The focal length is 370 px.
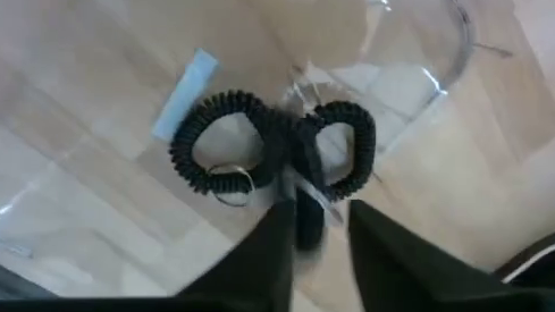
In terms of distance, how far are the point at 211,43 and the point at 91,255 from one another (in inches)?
4.97

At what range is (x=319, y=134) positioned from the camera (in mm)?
171

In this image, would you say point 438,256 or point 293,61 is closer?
point 438,256

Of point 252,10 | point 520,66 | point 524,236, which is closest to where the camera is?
point 252,10

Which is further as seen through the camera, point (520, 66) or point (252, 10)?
point (520, 66)

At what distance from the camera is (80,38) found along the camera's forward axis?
0.475 ft

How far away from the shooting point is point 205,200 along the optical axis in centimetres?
18.4

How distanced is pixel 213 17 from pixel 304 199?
91 mm

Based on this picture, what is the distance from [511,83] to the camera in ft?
0.56

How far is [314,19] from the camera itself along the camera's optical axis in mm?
150

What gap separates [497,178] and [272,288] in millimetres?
179

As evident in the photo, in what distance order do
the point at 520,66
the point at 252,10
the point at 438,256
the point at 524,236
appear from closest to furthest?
the point at 438,256
the point at 252,10
the point at 520,66
the point at 524,236

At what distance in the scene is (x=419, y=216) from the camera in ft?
0.67

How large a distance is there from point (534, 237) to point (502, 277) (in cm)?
3.2

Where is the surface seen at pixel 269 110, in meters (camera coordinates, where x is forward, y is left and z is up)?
(0.158, 0.003, 0.019)

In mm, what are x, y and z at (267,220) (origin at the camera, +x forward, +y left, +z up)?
(90, 2, -16)

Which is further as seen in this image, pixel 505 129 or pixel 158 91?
pixel 505 129

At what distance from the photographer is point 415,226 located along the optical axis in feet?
0.68

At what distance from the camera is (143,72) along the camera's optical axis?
0.502ft

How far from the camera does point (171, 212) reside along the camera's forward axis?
18.6 cm

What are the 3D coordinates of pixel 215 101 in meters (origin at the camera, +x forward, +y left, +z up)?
(0.155, 0.026, 0.023)

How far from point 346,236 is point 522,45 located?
127 mm

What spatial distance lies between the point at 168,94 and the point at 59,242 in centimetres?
9.7
